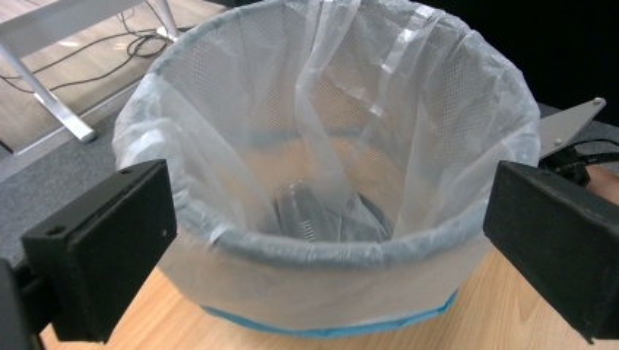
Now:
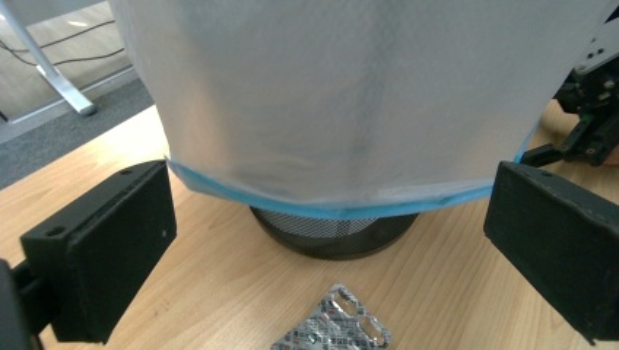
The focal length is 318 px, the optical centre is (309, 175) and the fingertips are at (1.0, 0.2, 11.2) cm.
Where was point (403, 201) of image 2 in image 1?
[370, 324]
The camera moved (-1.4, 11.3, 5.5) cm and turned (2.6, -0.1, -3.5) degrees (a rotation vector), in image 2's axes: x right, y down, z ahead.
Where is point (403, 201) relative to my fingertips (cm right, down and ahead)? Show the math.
In image 1: (370, 324)
Lens distortion: small
Without the rotation = (370, 324) rotated by (-2.6, 0.1, 3.5) degrees = (362, 346)
Parallax in y = 346 - 201 = 145 px
Pixels from centre = 346 - 175 = 171 px
Depth = (focal length * move down - pixels from centre * move ahead) / parallax = (318 * 11.3 - 171 * 5.5) / 145 = (3593.4 - 940.5) / 145 = 2652.9 / 145 = 18.3 cm
Right of the camera = (x - centre x) * depth / focal length = (403 - 309) * 18.3 / 318 = 5.4 cm
Down from the camera = (y - centre y) * depth / focal length = (201 - 175) * 18.3 / 318 = 1.5 cm
From the fingertips = (right, down, depth) - fingertips = (5.4, 1.5, 18.3) - (1.0, 0.2, 11.2) = (4.4, 1.3, 7.1) cm
Between the fingers? no
